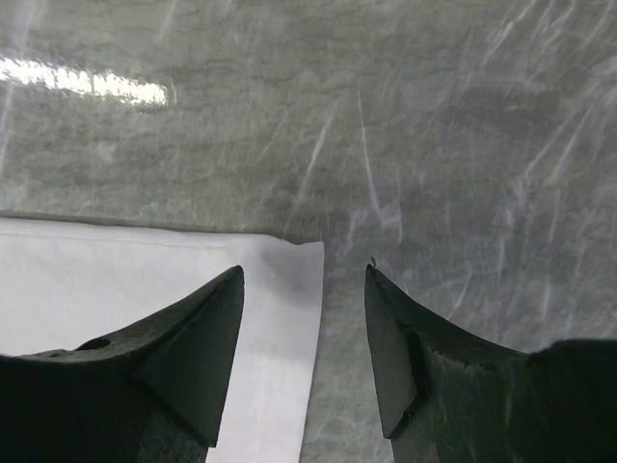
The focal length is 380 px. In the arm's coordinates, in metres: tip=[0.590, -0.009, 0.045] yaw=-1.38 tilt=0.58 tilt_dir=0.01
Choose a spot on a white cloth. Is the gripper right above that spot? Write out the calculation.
White cloth: at (78, 282)
Going straight down, the gripper lands at: (298, 255)
Offset right in the picture ~ -0.096 m
Offset up in the picture ~ -0.008 m
Picture right, in the arm's axes = (cos(yaw), sin(yaw)) = (cos(-1.38), sin(-1.38)) = (0.190, -0.982)
Picture up, in the arm's axes = (-sin(yaw), cos(yaw)) = (0.982, 0.190)
Move = offset right * picture right + offset up * picture up = -0.096 * (0.190, -0.982) + (-0.008) * (0.982, 0.190) = (-0.026, 0.093) m
Goal = tip + move = (0.590, -0.009) + (-0.026, 0.093) = (0.564, 0.084) m
Distance to move = sqrt((-0.026)**2 + 0.093**2) = 0.097 m
Lined up (within 0.02 m)? 0.097 >= 0.02, so no
